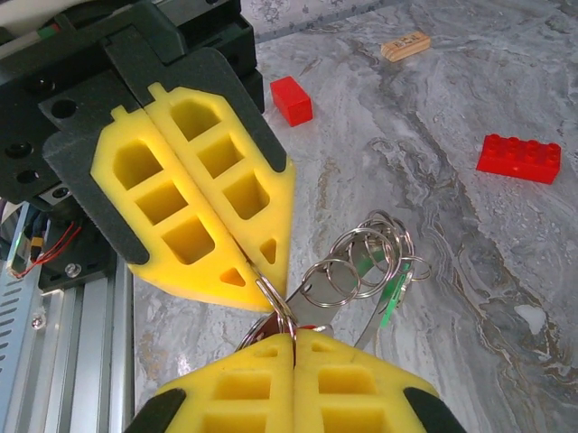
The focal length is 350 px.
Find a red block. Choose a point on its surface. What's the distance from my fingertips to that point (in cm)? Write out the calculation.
Where the fingertips would meet: at (294, 350), depth ~ 9.3 cm
Red block: at (530, 160), depth ~ 31.2 cm
Forward = object depth - fingertip depth = 31.2 - 9.3 = 21.9 cm
Right of the fingertips ~ 21.3 cm
Down from the fingertips ~ -8.6 cm
Distance = sqrt(forward**2 + right**2 + down**2) = sqrt(21.9**2 + 21.3**2 + (-8.6)**2) = 31.7 cm
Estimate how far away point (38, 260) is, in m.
0.329
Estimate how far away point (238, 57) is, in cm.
13.4
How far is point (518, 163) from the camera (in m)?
0.316
